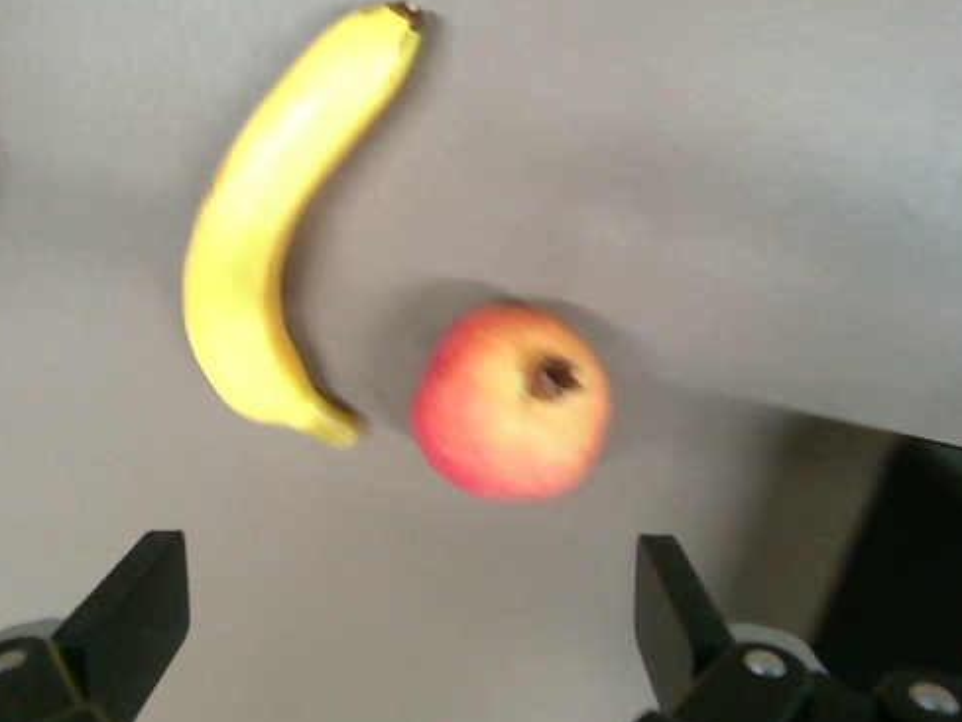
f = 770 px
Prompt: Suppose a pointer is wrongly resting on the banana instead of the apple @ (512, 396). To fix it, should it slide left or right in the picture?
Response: right

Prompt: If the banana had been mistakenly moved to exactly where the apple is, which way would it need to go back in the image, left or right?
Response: left

